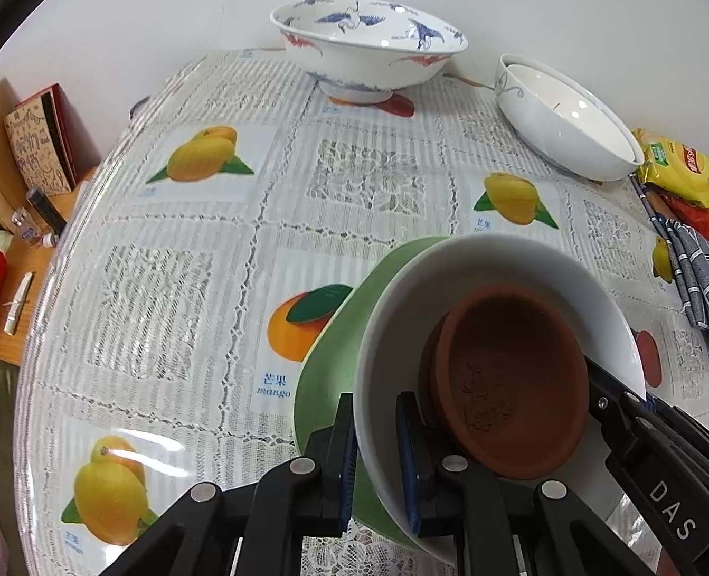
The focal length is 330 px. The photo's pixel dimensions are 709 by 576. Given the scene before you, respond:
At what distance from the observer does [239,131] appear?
23.5 centimetres

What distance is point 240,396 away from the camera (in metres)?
0.15

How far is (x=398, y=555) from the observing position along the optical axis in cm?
12.1

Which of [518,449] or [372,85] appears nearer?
[518,449]

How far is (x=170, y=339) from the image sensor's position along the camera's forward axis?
0.515ft

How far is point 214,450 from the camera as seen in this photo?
13.5 cm

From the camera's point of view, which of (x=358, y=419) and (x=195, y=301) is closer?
(x=358, y=419)

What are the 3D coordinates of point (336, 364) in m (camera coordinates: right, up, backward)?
(-0.007, -0.029, -0.124)

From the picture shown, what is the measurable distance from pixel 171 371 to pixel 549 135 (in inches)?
13.51

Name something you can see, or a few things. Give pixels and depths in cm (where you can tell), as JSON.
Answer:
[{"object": "blue-and-red crane-patterned bowl", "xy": [365, 42]}, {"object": "table", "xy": [180, 280], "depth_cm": 17.3}, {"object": "green plate", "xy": [327, 369], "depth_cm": 12.2}]

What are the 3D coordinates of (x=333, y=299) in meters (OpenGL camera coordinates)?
(-0.012, -0.006, -0.180)

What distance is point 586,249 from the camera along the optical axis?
0.23 metres

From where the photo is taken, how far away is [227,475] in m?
0.13

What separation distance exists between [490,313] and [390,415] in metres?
0.05

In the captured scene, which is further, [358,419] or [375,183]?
[375,183]

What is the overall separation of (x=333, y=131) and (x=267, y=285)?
147mm

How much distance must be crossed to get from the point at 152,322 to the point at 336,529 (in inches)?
6.06

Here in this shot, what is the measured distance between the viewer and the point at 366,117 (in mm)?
263
